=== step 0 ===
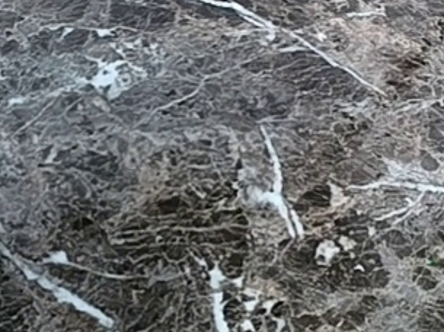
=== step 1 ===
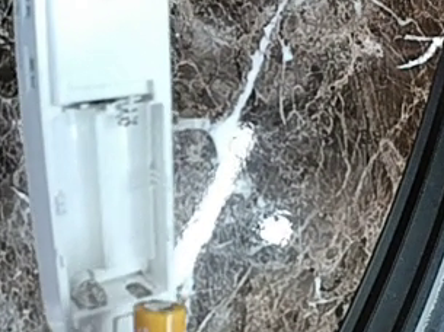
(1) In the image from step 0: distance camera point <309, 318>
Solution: approx. 254 mm
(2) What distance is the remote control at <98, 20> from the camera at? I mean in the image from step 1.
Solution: approx. 91 mm
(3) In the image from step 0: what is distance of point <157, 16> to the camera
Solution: approx. 317 mm
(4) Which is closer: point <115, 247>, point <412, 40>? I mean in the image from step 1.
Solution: point <115, 247>
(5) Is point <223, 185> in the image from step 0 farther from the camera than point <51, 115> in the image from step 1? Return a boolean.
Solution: true
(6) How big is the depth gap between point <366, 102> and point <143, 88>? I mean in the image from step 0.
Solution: approx. 47 mm
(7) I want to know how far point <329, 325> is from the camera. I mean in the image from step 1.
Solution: approx. 258 mm
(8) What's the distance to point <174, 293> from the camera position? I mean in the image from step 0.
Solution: approx. 240 mm
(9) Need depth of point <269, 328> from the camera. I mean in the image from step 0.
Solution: approx. 246 mm
